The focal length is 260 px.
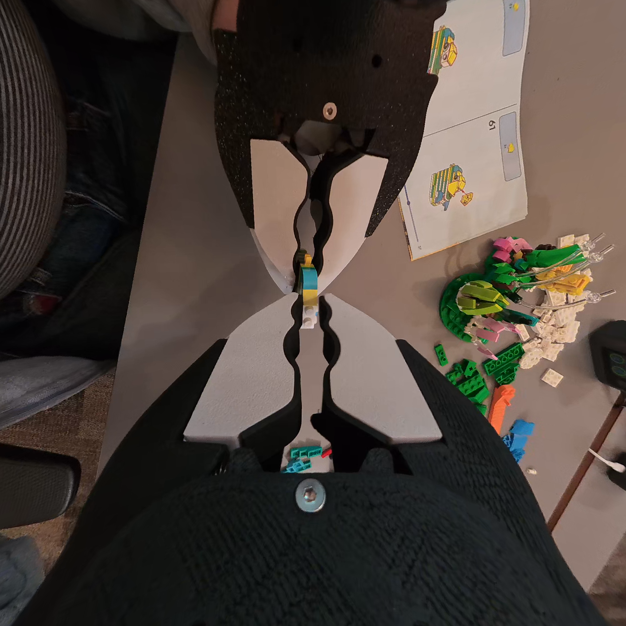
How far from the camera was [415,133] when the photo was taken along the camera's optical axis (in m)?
0.12

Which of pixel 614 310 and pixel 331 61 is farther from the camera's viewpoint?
pixel 614 310

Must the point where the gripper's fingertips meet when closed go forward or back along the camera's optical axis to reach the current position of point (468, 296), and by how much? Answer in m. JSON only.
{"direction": "forward", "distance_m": 0.095}

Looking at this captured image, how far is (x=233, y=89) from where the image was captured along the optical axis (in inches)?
4.03

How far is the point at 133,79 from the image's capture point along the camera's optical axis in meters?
0.27

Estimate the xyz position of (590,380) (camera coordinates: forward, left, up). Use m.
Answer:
(0.330, -0.349, -0.084)

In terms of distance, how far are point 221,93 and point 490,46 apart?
239 millimetres

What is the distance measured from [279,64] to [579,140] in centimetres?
31.6

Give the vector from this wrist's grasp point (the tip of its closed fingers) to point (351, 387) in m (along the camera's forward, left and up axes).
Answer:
(-0.068, -0.012, -0.030)

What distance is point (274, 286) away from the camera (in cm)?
23.2

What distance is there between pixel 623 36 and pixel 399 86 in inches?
12.37

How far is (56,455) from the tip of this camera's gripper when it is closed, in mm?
323

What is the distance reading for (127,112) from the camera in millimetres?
269

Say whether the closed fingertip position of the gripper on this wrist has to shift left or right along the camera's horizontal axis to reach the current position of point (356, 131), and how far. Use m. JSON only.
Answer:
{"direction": "right", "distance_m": 0.020}

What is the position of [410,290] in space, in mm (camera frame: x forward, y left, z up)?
(257, -95, 22)

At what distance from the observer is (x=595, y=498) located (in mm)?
391

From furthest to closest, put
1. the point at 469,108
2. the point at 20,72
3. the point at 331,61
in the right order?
the point at 469,108
the point at 20,72
the point at 331,61

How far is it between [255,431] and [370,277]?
0.20 m

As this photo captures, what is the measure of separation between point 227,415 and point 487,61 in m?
0.32

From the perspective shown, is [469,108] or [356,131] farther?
[469,108]

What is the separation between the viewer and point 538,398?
32.1cm

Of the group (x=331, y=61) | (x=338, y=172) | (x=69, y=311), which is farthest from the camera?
(x=69, y=311)

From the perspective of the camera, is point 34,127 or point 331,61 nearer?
point 331,61

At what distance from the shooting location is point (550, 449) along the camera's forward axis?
34.7cm

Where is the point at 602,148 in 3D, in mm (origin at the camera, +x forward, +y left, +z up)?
(257, -283, 161)

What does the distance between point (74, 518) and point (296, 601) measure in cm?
152.4

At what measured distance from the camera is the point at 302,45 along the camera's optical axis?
0.10 metres
